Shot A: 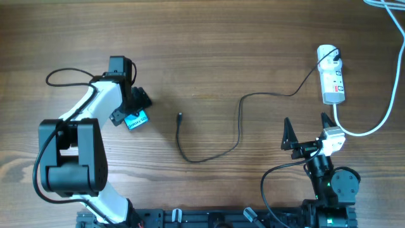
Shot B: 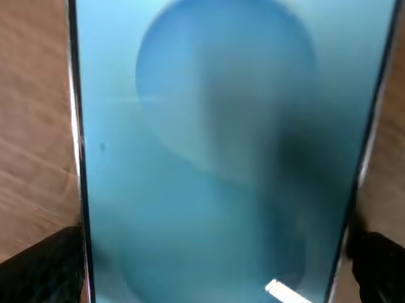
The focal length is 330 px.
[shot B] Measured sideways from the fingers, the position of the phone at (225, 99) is 0.1 centimetres to the right.
